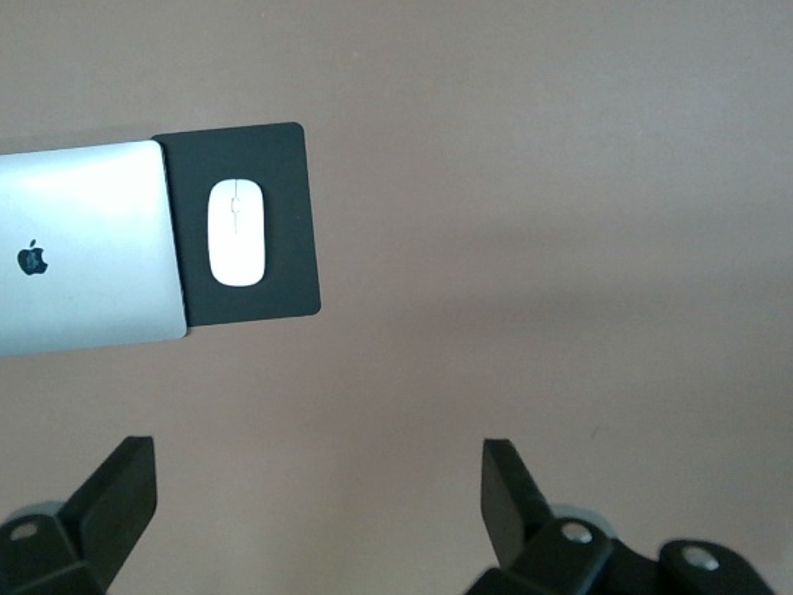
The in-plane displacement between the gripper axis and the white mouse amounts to 11.2 cm to the left and 8.3 cm up.
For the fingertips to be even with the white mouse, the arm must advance 42.1 cm.
